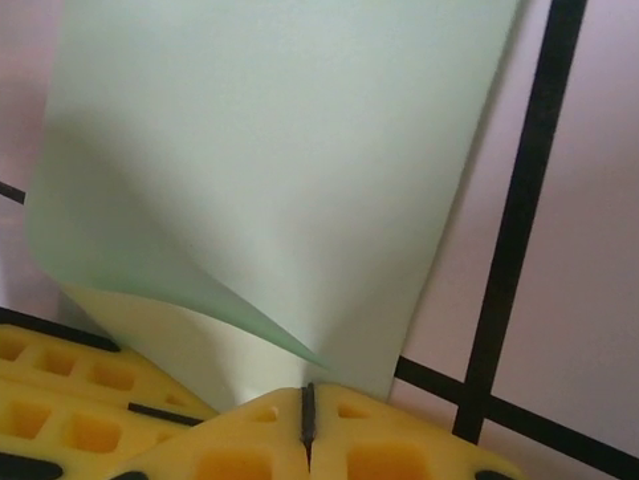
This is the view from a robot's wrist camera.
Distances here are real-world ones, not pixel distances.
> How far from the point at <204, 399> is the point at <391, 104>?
I get 75 mm.
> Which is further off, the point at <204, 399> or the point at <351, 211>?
The point at <204, 399> sits farther back.
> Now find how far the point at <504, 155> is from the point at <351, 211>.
About 25 mm apart.
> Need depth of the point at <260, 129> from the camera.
That's 90 mm.
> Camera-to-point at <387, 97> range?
Its depth is about 76 mm.
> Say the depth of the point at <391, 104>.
Approximately 76 mm.
